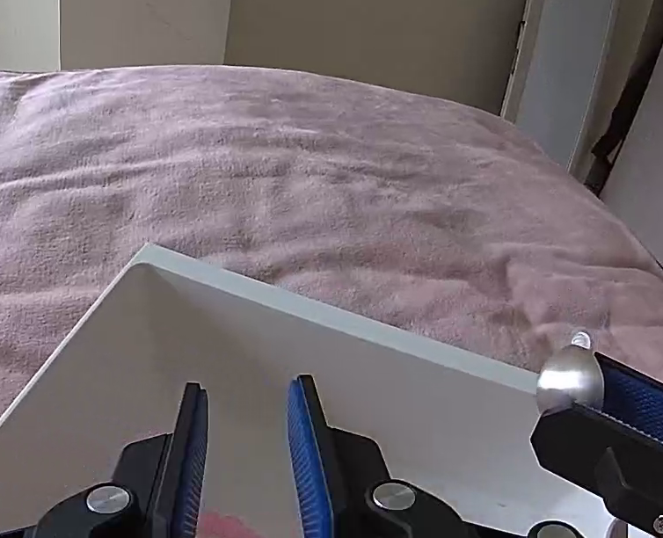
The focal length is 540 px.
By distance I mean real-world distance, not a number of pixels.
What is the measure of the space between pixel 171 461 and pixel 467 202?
0.50 metres

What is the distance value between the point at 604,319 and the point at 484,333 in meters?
0.14

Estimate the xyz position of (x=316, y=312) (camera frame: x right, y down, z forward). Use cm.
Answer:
(-0.7, 2.1, 26.1)

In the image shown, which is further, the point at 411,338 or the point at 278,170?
the point at 278,170

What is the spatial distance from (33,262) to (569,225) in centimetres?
52.4

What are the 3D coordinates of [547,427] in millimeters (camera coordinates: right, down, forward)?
(52, 37, 116)

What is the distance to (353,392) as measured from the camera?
279 millimetres

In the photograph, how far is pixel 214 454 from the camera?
0.29 metres

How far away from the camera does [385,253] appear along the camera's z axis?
453 mm

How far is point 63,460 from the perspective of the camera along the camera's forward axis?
8.52 inches

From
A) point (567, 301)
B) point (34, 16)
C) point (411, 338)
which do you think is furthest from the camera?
point (34, 16)

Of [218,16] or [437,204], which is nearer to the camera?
[437,204]

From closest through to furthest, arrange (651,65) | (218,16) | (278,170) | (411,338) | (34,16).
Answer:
(411,338)
(278,170)
(218,16)
(34,16)
(651,65)

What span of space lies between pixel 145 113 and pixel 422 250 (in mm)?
334

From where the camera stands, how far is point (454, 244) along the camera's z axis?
0.49 m

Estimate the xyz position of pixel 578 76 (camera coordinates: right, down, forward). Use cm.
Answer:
(84.8, -62.7, 159.8)

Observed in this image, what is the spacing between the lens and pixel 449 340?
391 mm

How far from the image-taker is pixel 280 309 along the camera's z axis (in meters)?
0.26

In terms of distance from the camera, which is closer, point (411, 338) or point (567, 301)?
point (411, 338)

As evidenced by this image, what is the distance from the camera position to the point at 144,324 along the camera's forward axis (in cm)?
27.9

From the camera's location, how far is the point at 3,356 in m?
0.29

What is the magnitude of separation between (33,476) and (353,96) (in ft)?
2.06

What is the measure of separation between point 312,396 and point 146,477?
0.04 metres
